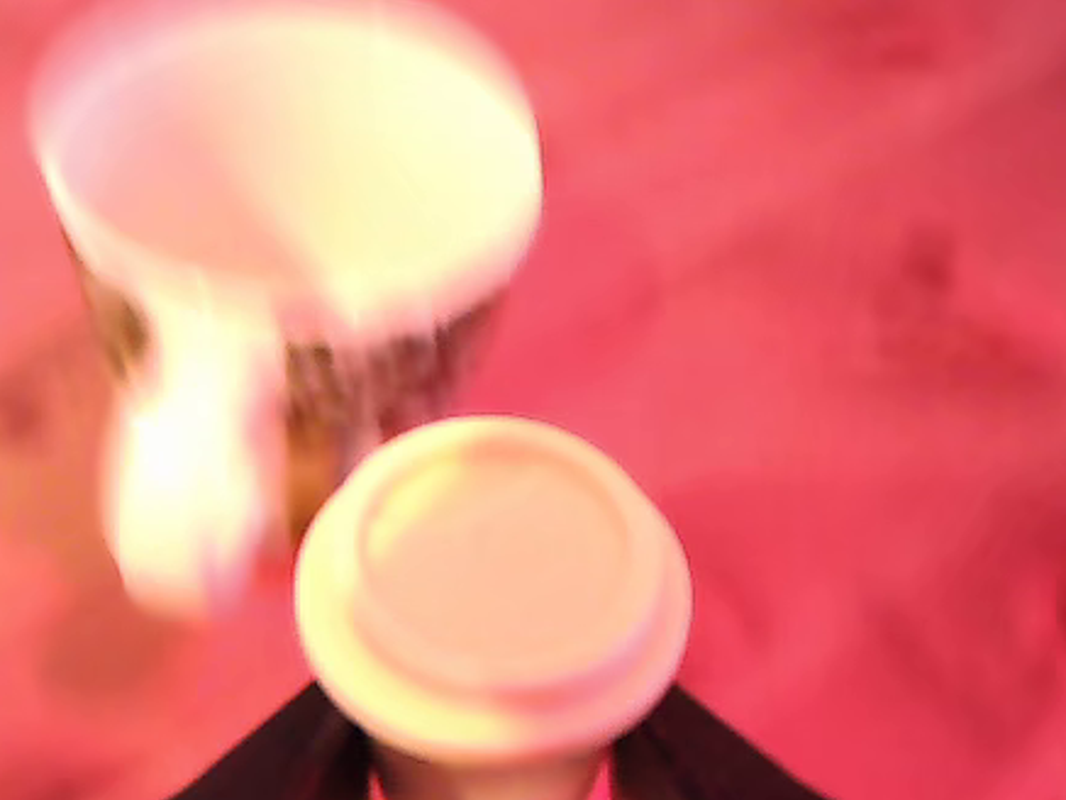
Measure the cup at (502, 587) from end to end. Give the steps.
Physical size ≈ 3.6 cm
Edge pixels: (376, 766), (599, 452)
Apparent size = √((599 - 376)² + (766 - 452)²) = 385 px
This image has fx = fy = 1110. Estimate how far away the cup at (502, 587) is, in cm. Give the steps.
Distance = focal length · physical size / apparent size = 1110 · 3.6 / 385 = 10.4 cm
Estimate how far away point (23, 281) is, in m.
0.248
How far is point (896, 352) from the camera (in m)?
0.266
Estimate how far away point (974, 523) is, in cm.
24.4
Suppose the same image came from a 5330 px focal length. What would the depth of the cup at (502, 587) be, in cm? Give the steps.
Distance = focal length · physical size / apparent size = 5330 · 3.6 / 385 = 49.8 cm
